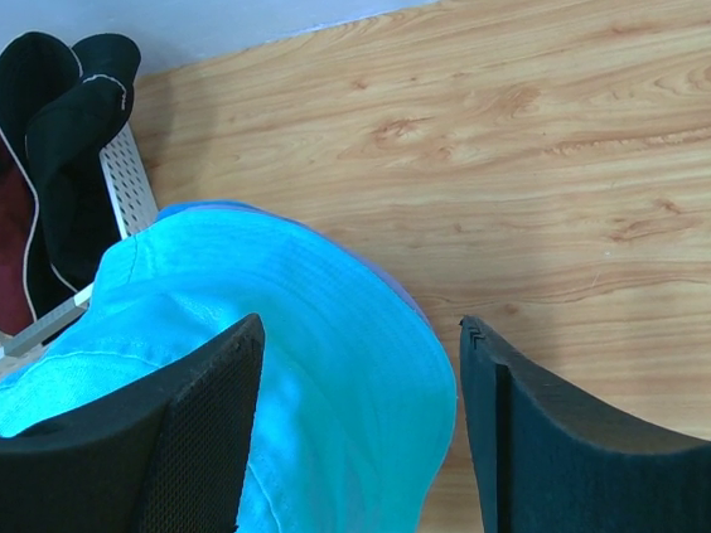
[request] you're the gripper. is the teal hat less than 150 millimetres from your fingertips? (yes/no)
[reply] Yes.
